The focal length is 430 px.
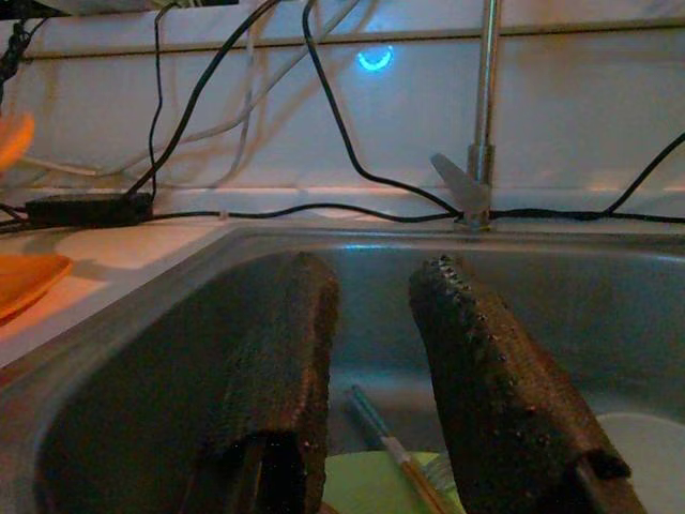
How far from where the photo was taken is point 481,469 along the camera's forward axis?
0.064 m

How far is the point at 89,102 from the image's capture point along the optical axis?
0.525 meters

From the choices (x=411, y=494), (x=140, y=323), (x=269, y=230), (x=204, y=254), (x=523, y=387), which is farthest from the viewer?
(x=269, y=230)

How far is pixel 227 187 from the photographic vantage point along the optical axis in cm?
54.1

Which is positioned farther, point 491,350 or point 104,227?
point 104,227

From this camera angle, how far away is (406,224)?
0.483 meters

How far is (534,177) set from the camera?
1.577ft

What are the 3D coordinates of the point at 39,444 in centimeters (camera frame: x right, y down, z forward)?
(-12.4, 8.1, 17.4)

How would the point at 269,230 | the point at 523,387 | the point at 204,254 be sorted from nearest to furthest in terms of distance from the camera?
the point at 523,387
the point at 204,254
the point at 269,230

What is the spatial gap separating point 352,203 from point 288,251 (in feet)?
0.387

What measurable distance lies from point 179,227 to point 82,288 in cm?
18.1

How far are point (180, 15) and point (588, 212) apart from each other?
49.4 cm

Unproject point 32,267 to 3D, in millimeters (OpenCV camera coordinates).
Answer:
(-218, 14, 300)

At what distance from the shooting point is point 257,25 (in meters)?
0.451

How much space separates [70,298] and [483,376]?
0.326m

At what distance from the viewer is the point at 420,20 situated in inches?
17.06

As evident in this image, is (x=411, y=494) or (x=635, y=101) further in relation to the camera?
(x=635, y=101)

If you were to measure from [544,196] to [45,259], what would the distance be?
0.481 meters

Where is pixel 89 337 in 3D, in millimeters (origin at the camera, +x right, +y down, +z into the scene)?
(-147, 53, 248)

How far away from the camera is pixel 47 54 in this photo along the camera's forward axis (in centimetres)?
51.3

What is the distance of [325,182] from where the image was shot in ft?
1.698

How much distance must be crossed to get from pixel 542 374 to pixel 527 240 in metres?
0.385
